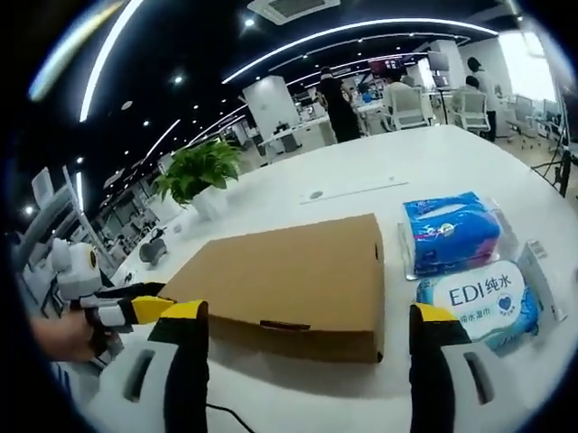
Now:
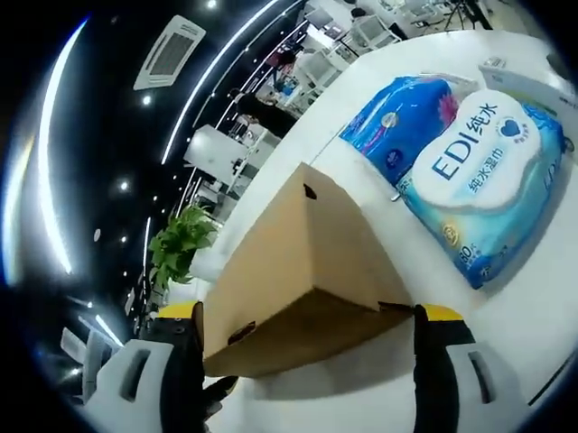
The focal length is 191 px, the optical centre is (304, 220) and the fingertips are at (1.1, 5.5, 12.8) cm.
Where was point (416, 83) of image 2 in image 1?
[481, 215]
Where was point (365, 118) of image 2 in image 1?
[431, 209]
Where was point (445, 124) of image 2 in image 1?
[476, 256]
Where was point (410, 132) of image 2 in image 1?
[451, 246]
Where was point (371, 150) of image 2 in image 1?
[421, 239]
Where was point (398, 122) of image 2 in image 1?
[451, 235]
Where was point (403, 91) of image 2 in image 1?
[469, 214]
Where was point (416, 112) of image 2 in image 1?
[466, 237]
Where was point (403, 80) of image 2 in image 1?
[474, 201]
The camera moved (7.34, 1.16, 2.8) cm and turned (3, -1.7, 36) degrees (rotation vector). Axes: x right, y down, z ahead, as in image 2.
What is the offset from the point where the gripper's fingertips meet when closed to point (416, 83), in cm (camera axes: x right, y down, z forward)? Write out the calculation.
Same point in image 1: (481, 215)
Lens distortion: too large to triangulate
Estimated depth ≈ 13.8 cm
Right of the camera ≈ 12.1 cm
Down from the camera ≈ -14.8 cm
From the fingertips = (right, down, depth) - fingertips = (12.1, -14.8, 13.8) - (1.1, 5.5, 12.8) = (11.0, -20.3, 1.0) cm
Between the fingers? no
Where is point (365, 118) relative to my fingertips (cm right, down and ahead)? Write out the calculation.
Same point in image 1: (431, 209)
Lens distortion: too large to triangulate
Estimated depth ≈ 19.4 cm
Right of the camera ≈ 7.2 cm
Down from the camera ≈ -12.0 cm
From the fingertips = (right, down, depth) - fingertips = (7.2, -12.0, 19.4) - (1.1, 5.5, 12.8) = (6.1, -17.5, 6.6) cm
Between the fingers? no
